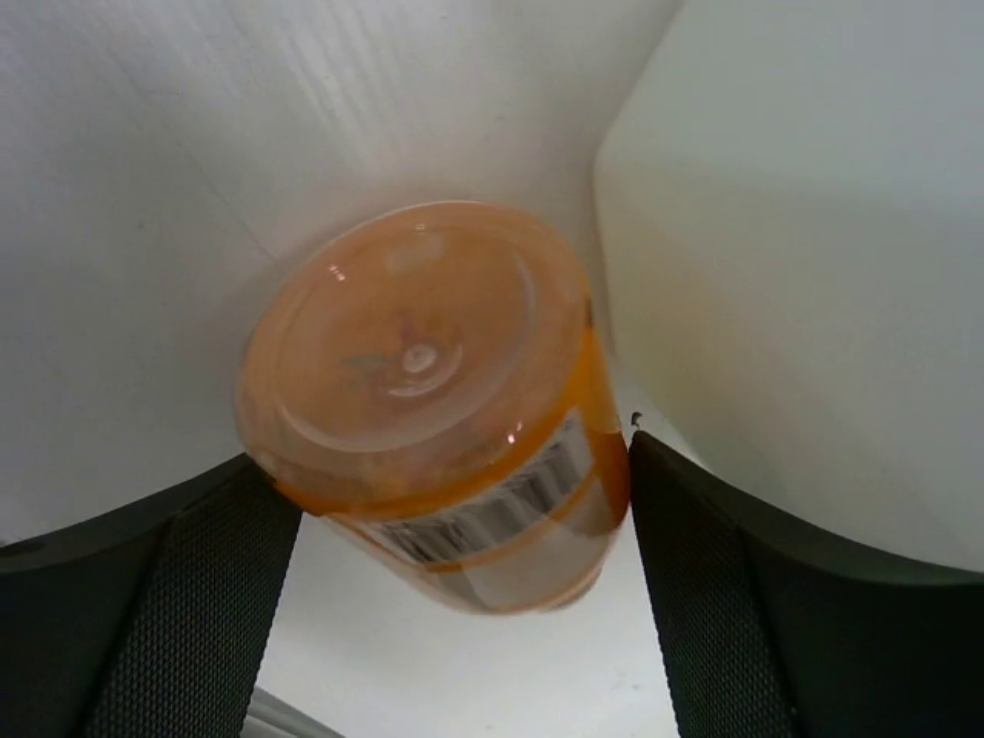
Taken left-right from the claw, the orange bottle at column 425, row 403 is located 0.2 inches left.
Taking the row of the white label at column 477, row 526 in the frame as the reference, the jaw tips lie above it.
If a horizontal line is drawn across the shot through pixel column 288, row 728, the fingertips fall above it.
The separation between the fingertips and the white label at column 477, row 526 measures 2.0 inches.
